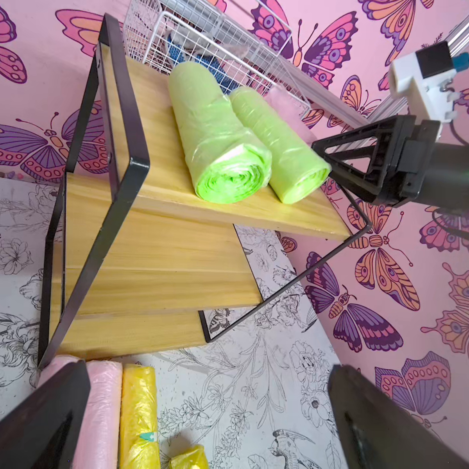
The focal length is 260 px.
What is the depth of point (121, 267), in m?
0.330
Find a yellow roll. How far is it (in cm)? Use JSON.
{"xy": [138, 422], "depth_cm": 35.5}
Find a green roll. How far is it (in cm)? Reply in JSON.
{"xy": [227, 157], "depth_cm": 18.0}
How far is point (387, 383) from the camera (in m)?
0.671
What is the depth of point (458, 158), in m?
0.236
